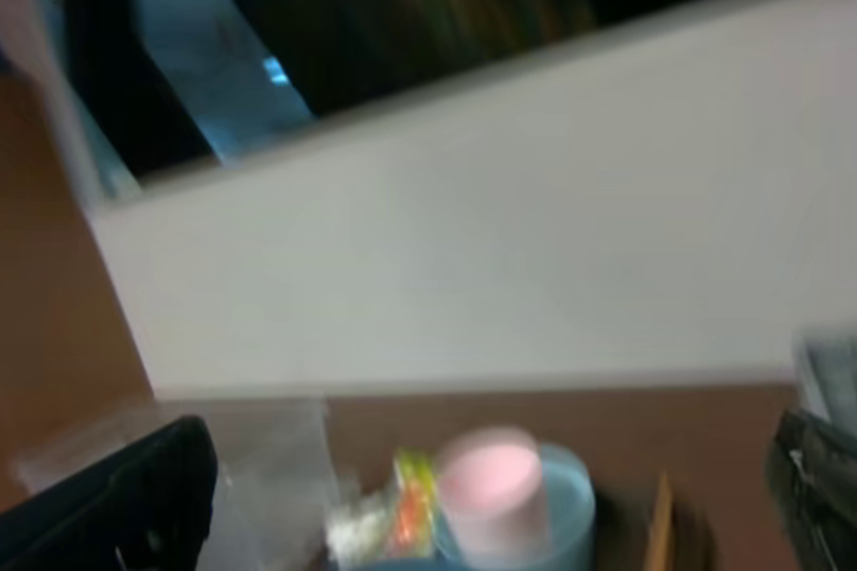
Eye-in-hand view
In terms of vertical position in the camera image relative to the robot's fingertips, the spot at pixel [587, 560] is further down.
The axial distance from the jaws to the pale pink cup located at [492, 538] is 174mm.
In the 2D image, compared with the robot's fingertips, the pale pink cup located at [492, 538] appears lower.
